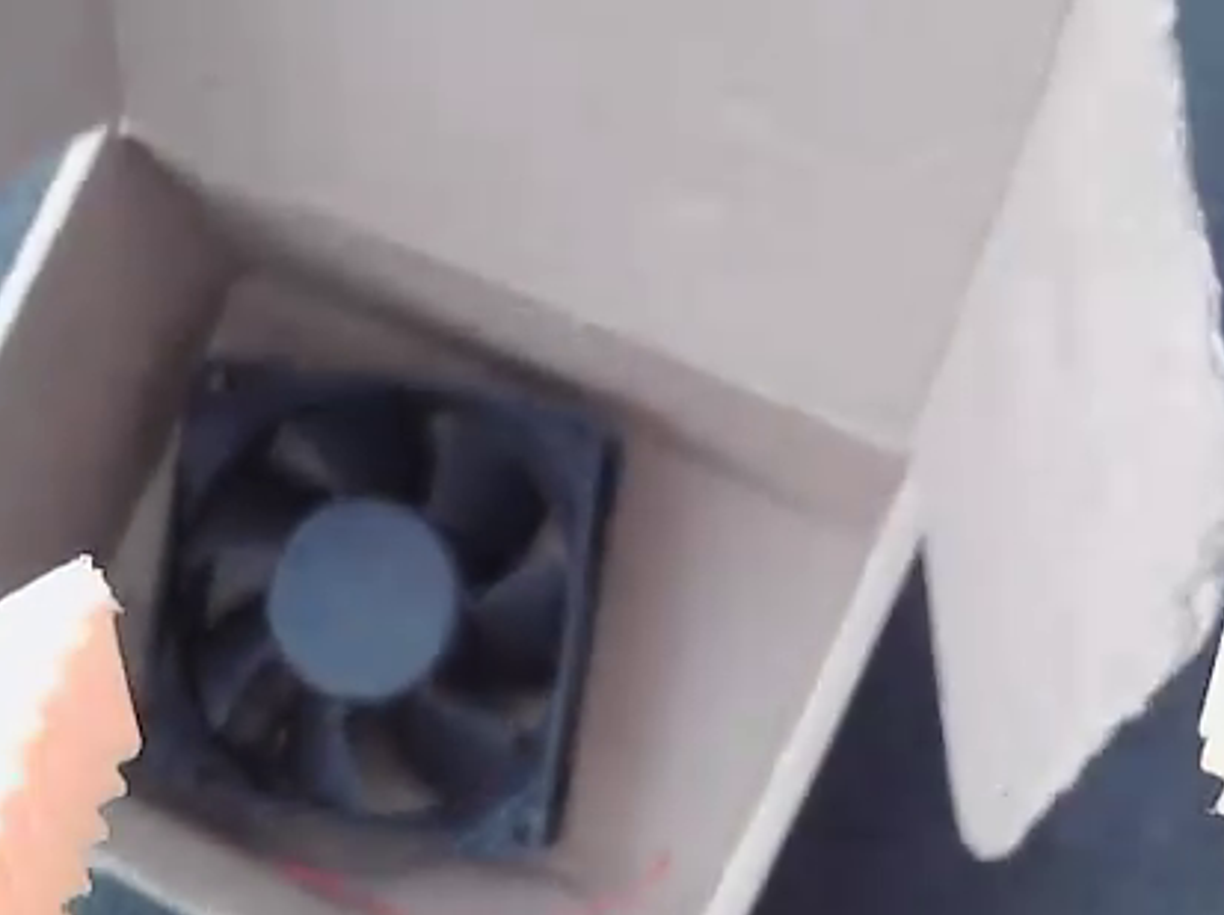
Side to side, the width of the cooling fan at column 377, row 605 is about 9.3 cm.
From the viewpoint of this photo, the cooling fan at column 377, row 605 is 32.5 cm away.
